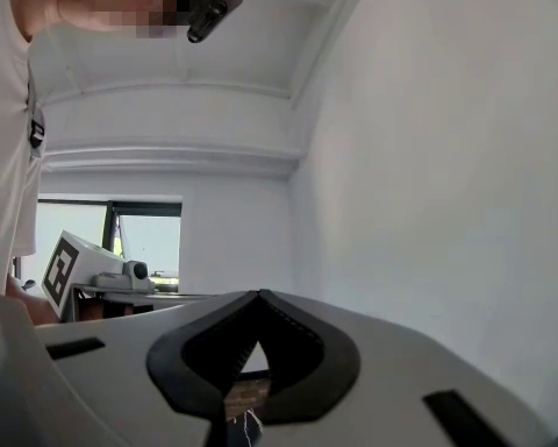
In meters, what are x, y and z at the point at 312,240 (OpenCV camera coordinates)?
(0.253, 0.130, 1.339)

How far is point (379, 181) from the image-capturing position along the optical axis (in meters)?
0.715

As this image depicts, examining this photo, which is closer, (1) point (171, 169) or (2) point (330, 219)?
(2) point (330, 219)

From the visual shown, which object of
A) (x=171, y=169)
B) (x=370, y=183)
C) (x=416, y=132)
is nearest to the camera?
(x=416, y=132)

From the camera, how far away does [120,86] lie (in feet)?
4.231

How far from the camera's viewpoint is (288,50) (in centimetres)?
144.1

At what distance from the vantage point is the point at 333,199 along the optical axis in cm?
107.0

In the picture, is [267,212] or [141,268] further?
[267,212]

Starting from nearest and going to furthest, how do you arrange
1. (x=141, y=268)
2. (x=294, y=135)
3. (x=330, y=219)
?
(x=141, y=268), (x=330, y=219), (x=294, y=135)

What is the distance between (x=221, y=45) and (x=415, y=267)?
2447 mm

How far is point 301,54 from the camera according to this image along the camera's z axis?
1.466 m

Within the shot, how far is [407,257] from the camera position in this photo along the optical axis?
23.33 inches

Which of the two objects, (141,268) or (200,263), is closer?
(141,268)

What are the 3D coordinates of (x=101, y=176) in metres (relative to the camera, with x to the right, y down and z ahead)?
(-1.751, -0.433, 1.212)

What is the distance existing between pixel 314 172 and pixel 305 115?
58.1 cm

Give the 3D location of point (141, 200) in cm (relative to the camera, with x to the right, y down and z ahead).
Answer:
(-137.9, -20.6, 145.5)

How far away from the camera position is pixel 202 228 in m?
1.487

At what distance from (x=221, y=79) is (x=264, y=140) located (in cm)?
105.3

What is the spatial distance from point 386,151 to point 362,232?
15.33 inches

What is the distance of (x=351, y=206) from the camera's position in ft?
2.967

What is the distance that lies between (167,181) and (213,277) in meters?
0.992

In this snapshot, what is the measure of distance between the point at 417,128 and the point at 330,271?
0.889m

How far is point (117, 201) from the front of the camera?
1418 millimetres
